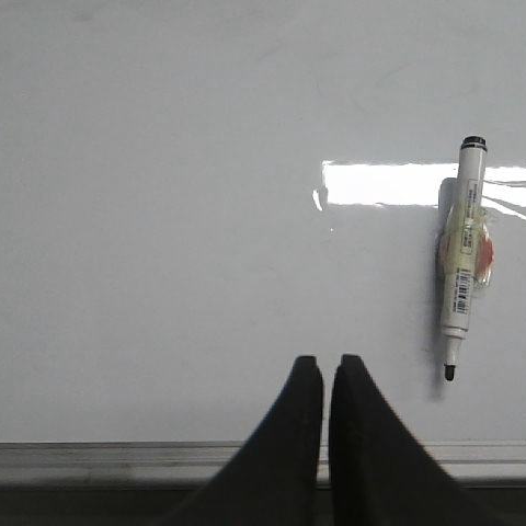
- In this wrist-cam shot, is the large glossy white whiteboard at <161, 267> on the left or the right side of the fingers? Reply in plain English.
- Left!
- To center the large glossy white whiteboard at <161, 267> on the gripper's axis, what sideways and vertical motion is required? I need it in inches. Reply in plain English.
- Shift 3.6 inches to the left and 1.9 inches down.
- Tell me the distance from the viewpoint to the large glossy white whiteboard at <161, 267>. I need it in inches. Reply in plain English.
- Looks like 11.8 inches.
